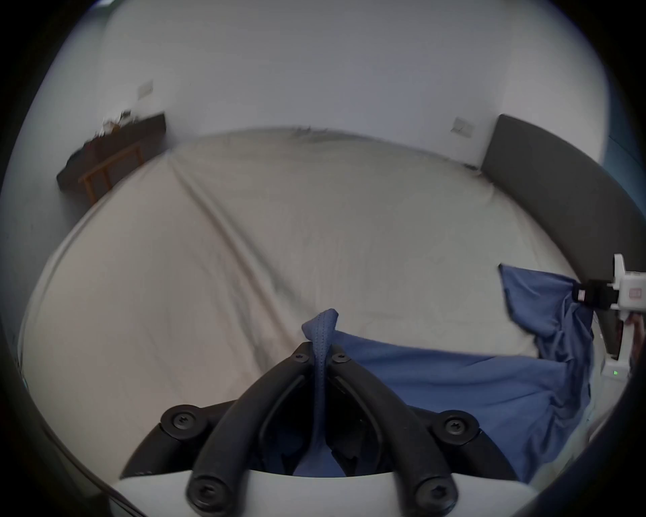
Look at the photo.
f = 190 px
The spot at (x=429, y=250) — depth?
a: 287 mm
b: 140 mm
a: 287 mm
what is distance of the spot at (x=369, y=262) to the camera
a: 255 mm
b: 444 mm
a: 255 mm
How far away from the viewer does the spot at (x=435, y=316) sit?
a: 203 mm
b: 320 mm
a: 203 mm
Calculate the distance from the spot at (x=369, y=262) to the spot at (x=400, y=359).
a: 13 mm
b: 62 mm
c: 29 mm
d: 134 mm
d: 134 mm
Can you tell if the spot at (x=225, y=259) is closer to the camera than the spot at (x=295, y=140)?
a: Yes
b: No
a: Yes
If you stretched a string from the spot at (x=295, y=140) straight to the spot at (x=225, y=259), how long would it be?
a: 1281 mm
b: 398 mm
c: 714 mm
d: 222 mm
c: 714 mm
